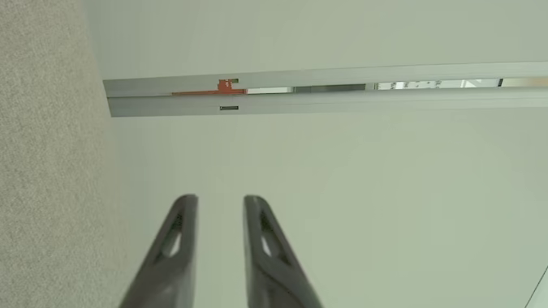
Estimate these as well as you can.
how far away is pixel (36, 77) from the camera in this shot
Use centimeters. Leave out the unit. 24.5
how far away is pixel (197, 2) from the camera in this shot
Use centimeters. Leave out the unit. 64.8
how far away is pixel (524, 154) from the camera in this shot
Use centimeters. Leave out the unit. 82.7
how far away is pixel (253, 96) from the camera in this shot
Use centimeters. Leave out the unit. 73.5
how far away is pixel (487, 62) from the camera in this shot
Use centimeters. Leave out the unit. 73.9
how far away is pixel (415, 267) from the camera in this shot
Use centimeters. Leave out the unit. 96.2
